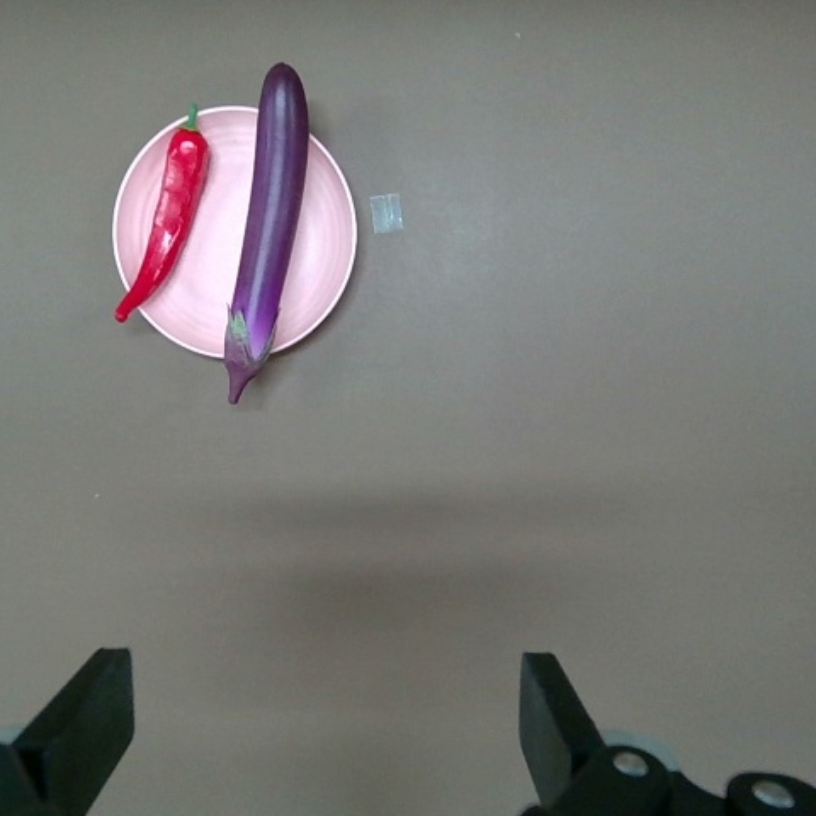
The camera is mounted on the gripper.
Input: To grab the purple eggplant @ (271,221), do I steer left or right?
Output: Left
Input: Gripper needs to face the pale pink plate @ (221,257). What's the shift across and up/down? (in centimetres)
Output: Left 11.5 cm, up 15.9 cm
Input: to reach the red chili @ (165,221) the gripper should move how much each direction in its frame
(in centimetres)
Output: Left 15.4 cm, up 18.5 cm, forward 37.9 cm
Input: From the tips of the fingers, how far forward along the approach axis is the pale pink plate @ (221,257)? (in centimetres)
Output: 39.9 cm
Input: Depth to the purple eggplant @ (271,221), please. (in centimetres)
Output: 49.2 cm
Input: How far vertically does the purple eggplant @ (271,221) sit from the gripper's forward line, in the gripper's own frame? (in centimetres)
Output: Up 17.7 cm
